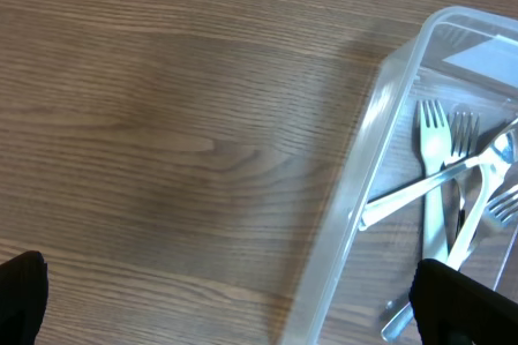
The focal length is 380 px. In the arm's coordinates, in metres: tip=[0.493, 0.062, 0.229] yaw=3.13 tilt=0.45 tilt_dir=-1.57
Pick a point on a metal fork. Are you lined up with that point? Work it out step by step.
Metal fork: pixel (465, 120)
Going straight down, the gripper lands at: (232, 176)
Error right in the picture ~ 0.204 m
Error up in the picture ~ 0.051 m
Picture right, in the arm's axes = (cos(yaw), sin(yaw)) = (cos(3.13), sin(3.13)) = (-1.000, 0.012)
Picture up, in the arm's axes = (-sin(yaw), cos(yaw)) = (-0.012, -1.000)
Move = error right * picture right + error up * picture up = 0.204 * (-1.000, 0.012) + 0.051 * (-0.012, -1.000) = (-0.205, -0.049) m
Target = tip + move = (0.493, 0.062) + (-0.205, -0.049) = (0.288, 0.013) m
Length of the move = sqrt((-0.205)**2 + (-0.049)**2) = 0.211 m
Lined up (within 0.02 m)? 0.211 >= 0.02, so no
